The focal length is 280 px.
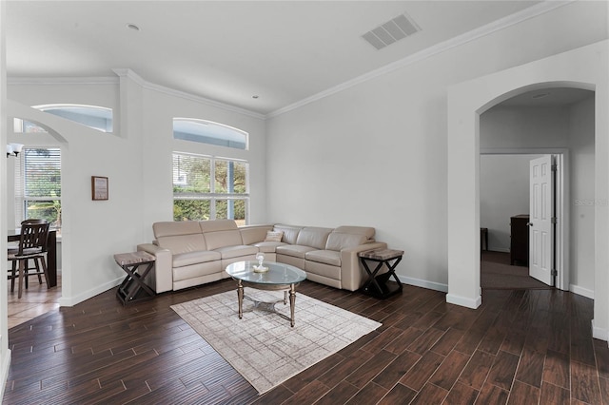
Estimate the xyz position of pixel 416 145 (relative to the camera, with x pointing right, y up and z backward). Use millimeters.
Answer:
(1637, 829, -4164)

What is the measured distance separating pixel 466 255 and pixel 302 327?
2.10 m

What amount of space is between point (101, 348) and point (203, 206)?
361 cm

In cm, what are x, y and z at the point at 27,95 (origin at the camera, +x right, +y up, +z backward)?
(-466, 180, -477)

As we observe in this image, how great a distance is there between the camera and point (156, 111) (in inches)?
199

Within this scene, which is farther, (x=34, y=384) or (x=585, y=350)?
(x=585, y=350)

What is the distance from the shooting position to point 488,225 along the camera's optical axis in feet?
24.2

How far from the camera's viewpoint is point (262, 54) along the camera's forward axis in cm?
398

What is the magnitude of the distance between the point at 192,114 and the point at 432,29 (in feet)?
14.1

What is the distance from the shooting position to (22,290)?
3.96 metres

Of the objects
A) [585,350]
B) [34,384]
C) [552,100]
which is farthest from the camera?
[552,100]

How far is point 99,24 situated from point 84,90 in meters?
2.11

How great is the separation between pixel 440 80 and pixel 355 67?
4.17ft

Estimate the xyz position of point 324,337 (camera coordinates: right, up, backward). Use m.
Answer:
(0.19, -1.26, -2.67)

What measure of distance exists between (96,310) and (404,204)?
4.28 m

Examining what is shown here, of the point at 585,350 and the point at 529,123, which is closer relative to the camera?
the point at 585,350

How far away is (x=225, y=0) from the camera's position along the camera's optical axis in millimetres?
2883

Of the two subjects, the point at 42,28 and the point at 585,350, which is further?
the point at 42,28

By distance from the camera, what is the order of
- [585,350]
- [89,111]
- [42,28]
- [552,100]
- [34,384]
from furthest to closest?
[89,111] → [552,100] → [42,28] → [585,350] → [34,384]

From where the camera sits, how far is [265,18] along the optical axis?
10.4 feet

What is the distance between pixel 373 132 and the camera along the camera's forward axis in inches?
185

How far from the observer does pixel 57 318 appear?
3.14m

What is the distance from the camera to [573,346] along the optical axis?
2.45 metres
